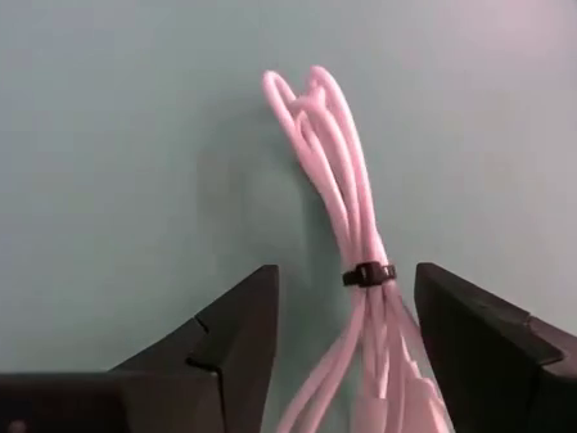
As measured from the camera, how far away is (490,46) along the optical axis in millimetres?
165

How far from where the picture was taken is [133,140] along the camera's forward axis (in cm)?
13.2

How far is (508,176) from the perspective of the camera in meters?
0.156

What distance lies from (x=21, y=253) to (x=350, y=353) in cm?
9.9

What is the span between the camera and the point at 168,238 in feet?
0.424

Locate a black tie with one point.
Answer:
[365, 273]

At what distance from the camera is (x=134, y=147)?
0.131 metres

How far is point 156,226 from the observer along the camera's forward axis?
0.423ft

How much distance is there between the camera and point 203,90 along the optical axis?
0.456ft

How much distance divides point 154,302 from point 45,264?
0.106 feet

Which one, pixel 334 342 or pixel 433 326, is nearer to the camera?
pixel 433 326

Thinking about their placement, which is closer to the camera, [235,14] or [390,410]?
[390,410]

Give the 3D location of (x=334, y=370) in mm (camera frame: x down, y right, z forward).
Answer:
(47, 14, 124)

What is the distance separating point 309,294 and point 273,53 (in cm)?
8.6

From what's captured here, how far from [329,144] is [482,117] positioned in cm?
7.4

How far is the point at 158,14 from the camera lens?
14.0 cm

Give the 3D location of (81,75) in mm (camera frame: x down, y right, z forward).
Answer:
(-44, -65, 132)

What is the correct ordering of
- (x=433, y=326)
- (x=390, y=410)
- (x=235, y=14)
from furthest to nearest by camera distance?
1. (x=235, y=14)
2. (x=390, y=410)
3. (x=433, y=326)
